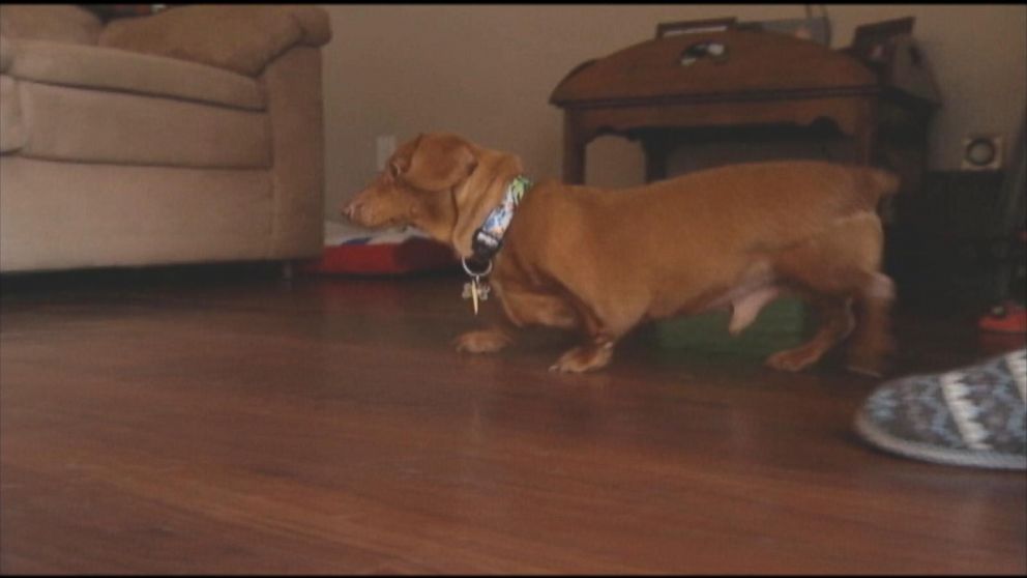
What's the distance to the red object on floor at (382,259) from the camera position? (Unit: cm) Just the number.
317
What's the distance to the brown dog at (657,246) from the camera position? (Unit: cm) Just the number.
192
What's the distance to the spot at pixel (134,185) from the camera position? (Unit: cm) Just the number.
276
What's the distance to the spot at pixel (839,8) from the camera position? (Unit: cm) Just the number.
309
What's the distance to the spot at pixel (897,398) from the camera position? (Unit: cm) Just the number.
159
